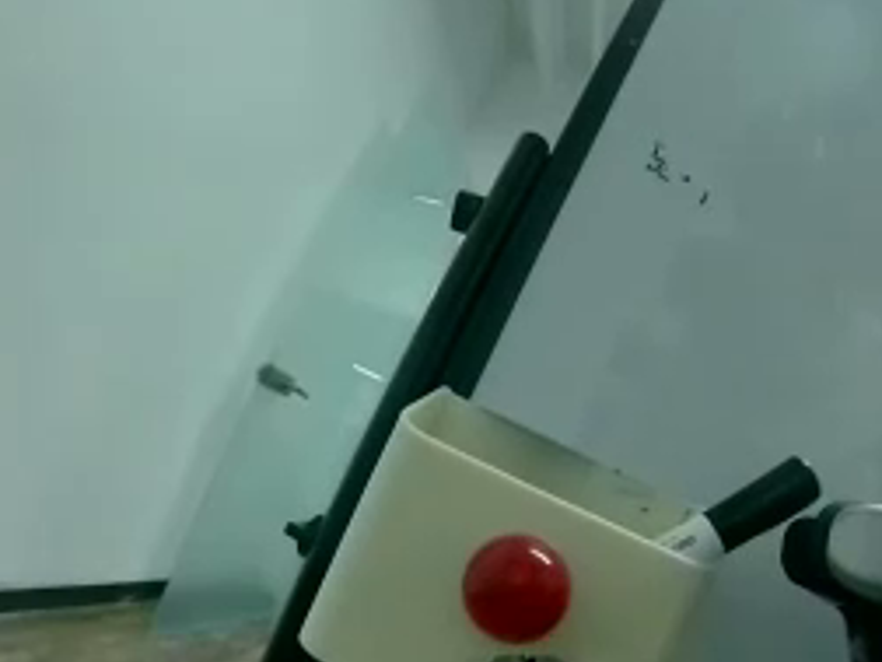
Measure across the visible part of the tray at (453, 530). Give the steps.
Actual span ≈ 10.7 cm
Edges: (356, 514), (662, 659)
Span in the image = sqrt((662 - 356)^2 + (659 - 514)^2) = 339 px
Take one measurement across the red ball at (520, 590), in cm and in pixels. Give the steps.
Actual span ≈ 3.0 cm
Edges: (463, 590), (572, 590)
Span in the image = 572 - 463 = 109 px
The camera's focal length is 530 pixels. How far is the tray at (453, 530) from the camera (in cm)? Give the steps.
Depth = focal length * actual span / span in the image = 530 * 10.7 / 339 = 16.7 cm
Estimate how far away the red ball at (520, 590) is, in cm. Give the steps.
Depth = focal length * actual span / span in the image = 530 * 3.0 / 109 = 14.6 cm
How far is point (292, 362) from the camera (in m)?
1.988
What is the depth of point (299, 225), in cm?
178.5
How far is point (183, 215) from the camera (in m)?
1.346
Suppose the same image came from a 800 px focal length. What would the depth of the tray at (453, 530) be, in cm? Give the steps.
Depth = focal length * actual span / span in the image = 800 * 10.7 / 339 = 25.3 cm
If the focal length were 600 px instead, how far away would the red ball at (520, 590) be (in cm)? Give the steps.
Depth = focal length * actual span / span in the image = 600 * 3.0 / 109 = 16.5 cm
